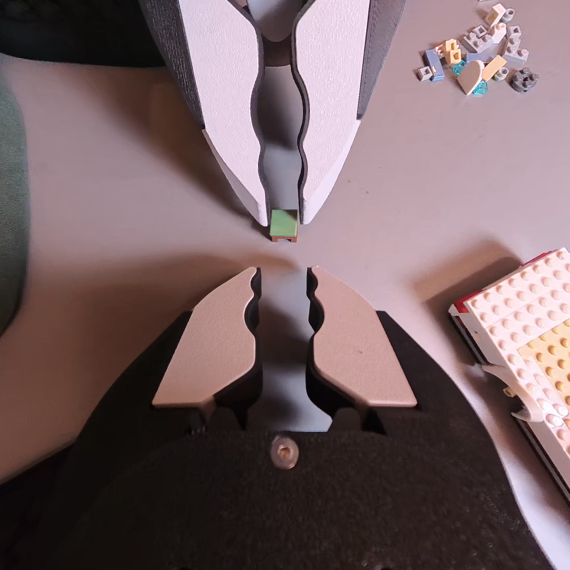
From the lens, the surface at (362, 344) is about 8.0 centimetres away.
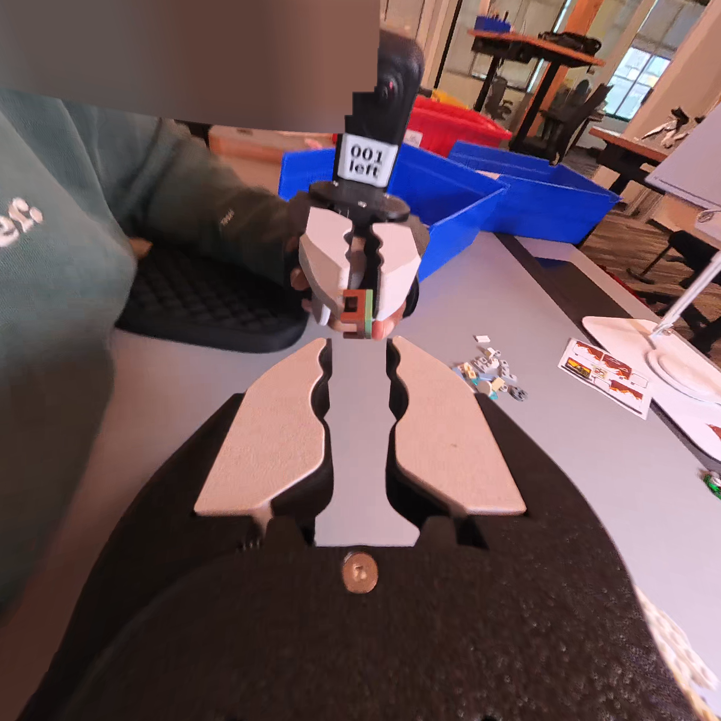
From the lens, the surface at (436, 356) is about 32.8 centimetres away.
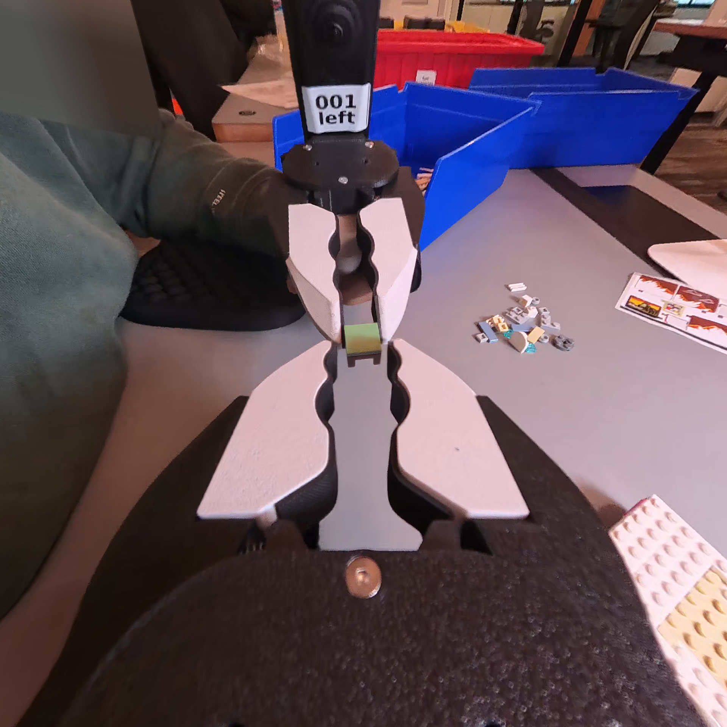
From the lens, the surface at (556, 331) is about 27.7 centimetres away.
